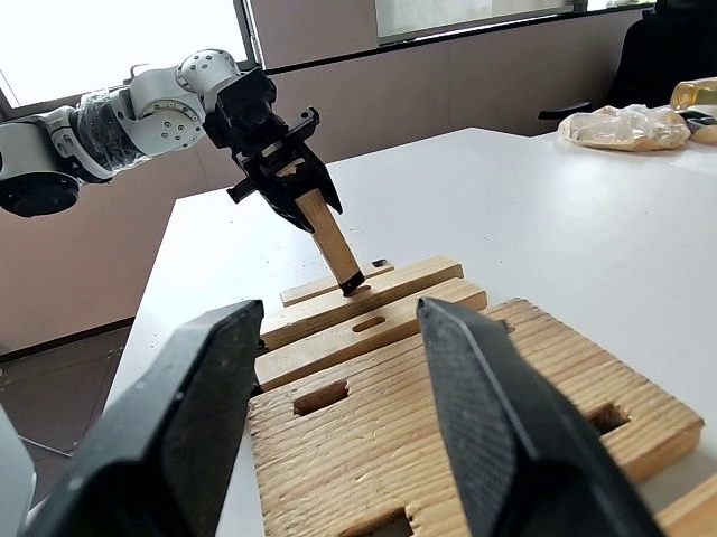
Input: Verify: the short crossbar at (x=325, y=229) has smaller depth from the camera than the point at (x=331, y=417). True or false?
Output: False.
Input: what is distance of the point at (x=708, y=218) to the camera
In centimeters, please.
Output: 36.6 centimeters.
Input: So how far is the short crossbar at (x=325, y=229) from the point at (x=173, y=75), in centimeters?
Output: 19.2 centimeters.
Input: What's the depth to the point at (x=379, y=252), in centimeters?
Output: 43.2 centimeters.
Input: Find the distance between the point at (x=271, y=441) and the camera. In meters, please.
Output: 0.202 meters.
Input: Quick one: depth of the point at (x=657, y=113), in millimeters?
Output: 569 millimeters.
